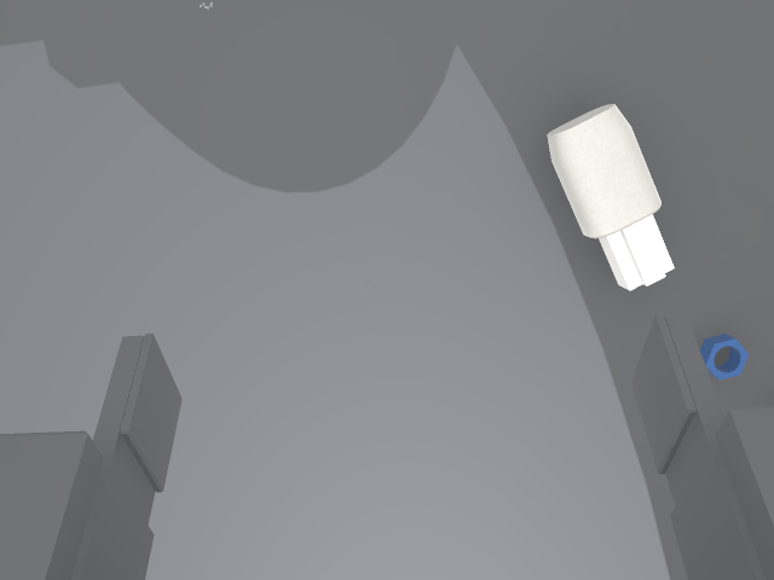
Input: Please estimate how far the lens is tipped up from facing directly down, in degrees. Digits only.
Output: 13
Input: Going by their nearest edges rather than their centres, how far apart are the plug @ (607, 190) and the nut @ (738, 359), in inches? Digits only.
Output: 1.0
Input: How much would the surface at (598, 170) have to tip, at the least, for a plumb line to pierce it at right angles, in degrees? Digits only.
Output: 1
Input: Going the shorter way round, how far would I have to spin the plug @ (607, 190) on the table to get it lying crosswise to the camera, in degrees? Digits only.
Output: 64
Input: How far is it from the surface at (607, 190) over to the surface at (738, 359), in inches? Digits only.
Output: 2.3
